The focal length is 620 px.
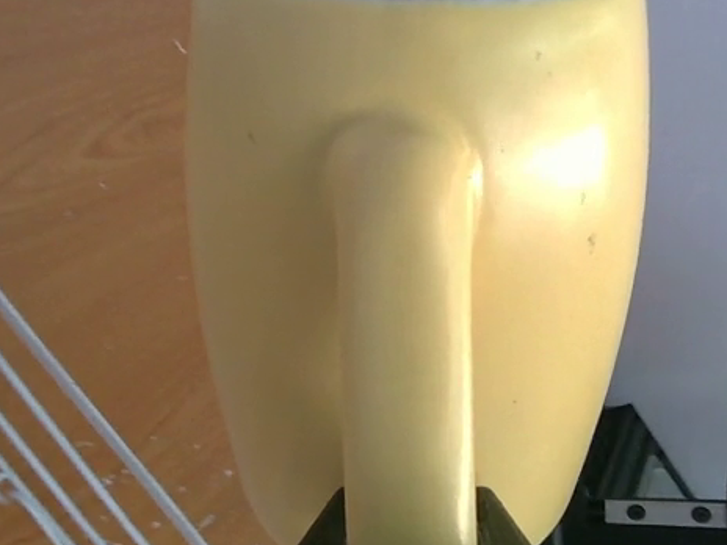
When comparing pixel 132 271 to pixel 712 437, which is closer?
pixel 132 271

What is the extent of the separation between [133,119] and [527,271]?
1.556ft

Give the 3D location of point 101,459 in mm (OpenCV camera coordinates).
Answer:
(-158, 113, 373)

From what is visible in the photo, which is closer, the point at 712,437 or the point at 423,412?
the point at 423,412

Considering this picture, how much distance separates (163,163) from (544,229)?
459 millimetres

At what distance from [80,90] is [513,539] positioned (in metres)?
0.497

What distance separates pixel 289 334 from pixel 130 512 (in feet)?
1.126

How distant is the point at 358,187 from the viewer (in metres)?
0.065

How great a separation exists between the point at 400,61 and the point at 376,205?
0.054ft

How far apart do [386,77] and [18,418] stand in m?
0.366

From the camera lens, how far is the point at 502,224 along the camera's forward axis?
0.247 ft

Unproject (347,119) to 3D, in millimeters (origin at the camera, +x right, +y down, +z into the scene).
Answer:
(-2, -17, 69)

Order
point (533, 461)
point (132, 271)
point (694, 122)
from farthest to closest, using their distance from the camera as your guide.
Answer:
point (694, 122)
point (132, 271)
point (533, 461)

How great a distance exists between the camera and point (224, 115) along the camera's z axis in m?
0.078

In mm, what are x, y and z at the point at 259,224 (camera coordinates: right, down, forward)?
(-13, -6, 79)

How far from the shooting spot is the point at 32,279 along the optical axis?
0.395 m

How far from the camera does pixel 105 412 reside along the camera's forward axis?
38.7cm

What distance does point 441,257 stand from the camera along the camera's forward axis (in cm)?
6.6

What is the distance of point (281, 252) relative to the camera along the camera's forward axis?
3.09 inches

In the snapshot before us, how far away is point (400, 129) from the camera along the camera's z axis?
0.217ft

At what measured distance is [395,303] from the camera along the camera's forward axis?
6.4 cm

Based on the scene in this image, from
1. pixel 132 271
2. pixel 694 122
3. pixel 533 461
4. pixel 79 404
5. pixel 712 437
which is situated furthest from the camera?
pixel 712 437

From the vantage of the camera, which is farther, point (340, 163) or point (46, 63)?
point (46, 63)
